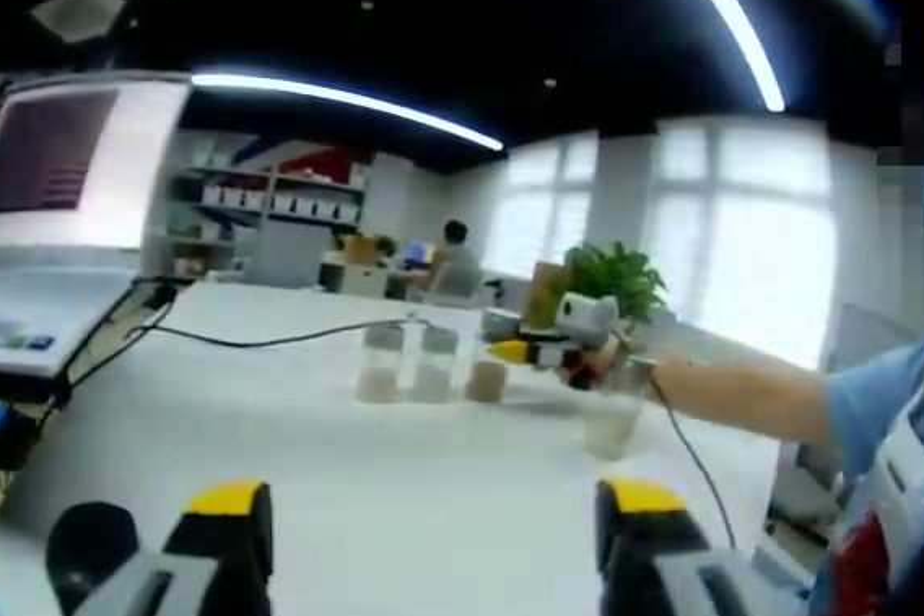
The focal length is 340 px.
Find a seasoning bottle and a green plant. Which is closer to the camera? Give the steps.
Seasoning bottle: at (431, 389), depth ≈ 42.3 cm
Green plant: at (623, 275), depth ≈ 93.0 cm
Compare the depths: 42.3 < 93.0
Closer: seasoning bottle
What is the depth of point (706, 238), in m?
1.849
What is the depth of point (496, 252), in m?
4.186
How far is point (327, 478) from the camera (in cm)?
24.2
